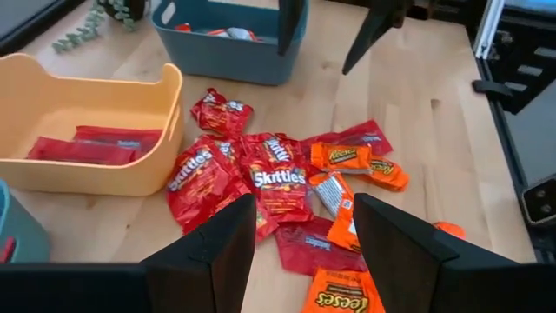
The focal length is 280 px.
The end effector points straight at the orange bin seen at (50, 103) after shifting 29.6 centimeters left and 0.2 centimeters up.
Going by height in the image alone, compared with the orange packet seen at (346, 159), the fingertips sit lower.
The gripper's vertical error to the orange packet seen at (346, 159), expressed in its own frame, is 5.5 centimeters down.
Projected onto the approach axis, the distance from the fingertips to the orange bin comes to 25.0 centimeters.
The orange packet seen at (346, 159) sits 32.2 centimeters from the camera.
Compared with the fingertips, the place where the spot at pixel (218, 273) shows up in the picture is lower.
